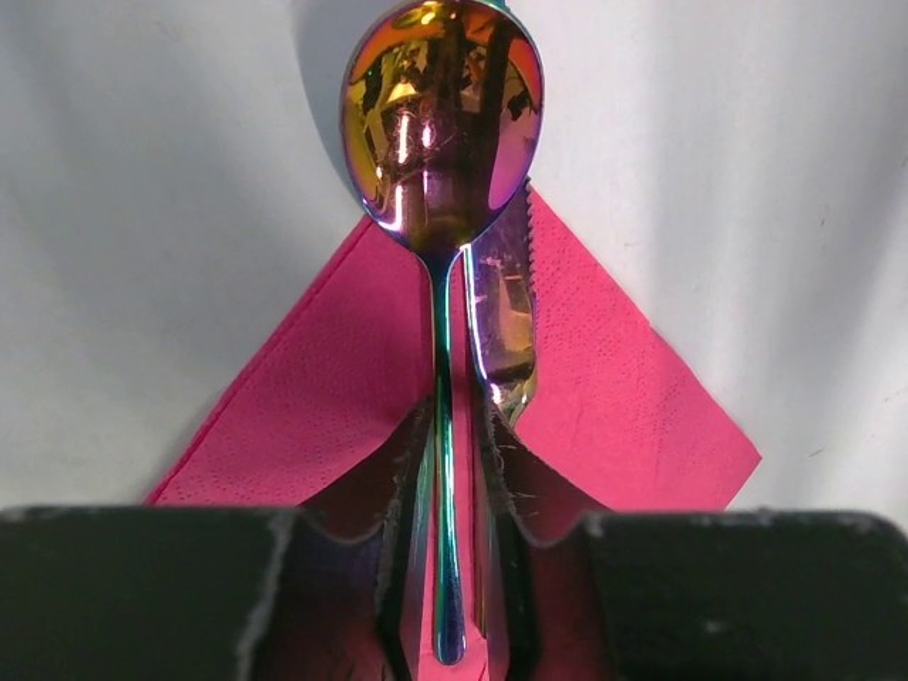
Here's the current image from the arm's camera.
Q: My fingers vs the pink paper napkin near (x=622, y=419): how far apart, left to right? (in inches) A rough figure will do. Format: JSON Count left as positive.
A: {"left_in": -2}
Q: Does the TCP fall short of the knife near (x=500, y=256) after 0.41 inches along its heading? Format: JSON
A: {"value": true}
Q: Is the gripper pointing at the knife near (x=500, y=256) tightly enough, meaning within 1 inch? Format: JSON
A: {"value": false}
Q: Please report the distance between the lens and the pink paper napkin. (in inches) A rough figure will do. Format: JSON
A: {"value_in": 7}
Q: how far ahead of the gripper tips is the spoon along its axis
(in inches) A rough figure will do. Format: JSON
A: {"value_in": 1}
